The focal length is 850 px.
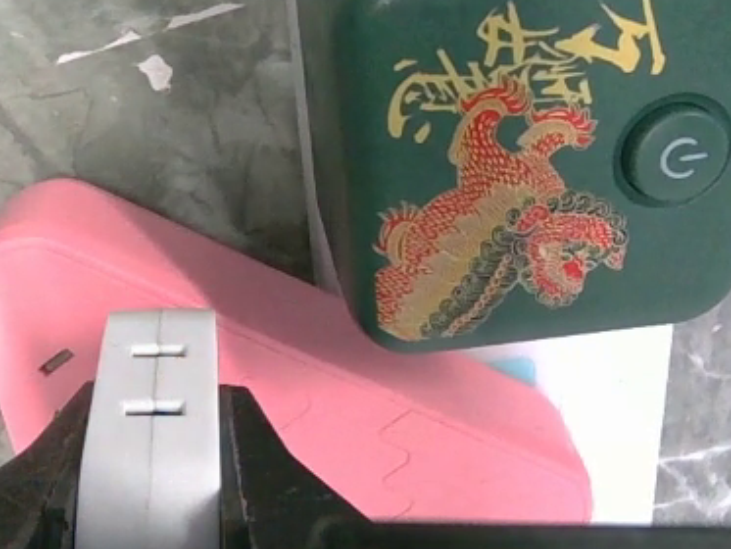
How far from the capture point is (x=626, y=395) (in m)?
0.218

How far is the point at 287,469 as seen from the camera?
10.1 cm

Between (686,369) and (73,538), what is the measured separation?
25.9 centimetres

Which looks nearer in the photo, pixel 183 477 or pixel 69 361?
pixel 183 477

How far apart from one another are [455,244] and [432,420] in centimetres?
5.7

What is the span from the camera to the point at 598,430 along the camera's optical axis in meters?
0.219

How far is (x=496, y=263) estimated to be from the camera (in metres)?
0.128

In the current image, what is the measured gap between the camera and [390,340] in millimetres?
129

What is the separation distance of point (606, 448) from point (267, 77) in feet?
0.400

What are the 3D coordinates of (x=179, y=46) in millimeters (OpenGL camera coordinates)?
(-40, 49, -180)

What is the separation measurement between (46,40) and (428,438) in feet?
0.363

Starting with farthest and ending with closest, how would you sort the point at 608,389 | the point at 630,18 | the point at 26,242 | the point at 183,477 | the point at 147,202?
1. the point at 608,389
2. the point at 147,202
3. the point at 26,242
4. the point at 630,18
5. the point at 183,477

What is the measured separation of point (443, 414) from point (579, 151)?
0.067 m

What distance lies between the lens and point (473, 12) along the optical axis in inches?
4.52

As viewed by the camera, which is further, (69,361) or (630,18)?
(69,361)

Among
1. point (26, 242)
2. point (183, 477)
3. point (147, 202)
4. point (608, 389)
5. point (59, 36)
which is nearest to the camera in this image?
point (183, 477)

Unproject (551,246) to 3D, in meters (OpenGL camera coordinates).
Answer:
(0.026, 0.004, -0.129)

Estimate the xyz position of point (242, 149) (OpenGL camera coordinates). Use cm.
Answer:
(-2.9, 2.9, -19.6)

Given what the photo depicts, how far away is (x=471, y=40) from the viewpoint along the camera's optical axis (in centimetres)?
11.6

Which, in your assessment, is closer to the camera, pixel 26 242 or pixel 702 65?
pixel 702 65

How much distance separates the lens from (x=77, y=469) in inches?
4.03

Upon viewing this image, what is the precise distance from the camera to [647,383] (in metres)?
0.220
